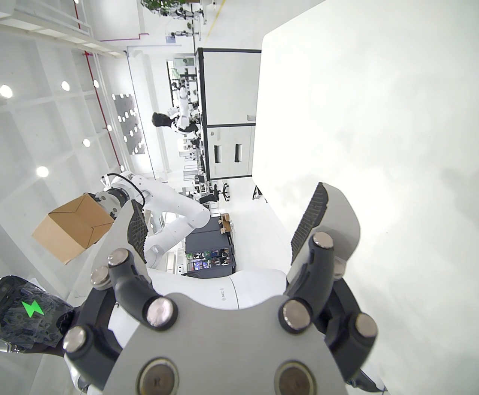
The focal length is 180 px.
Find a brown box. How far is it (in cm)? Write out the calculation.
Location: (73, 226)
Endpoints: (54, 209), (90, 245)
Apparent span = √((90 - 54)² + (245 - 209)²) = 51 px
Actual span ≈ 8.1 cm
Depth = focal length · actual span / apparent span = 180 · 8.1 / 51 = 28.6 cm
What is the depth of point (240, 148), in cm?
114.7
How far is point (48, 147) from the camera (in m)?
3.852
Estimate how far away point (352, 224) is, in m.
0.086
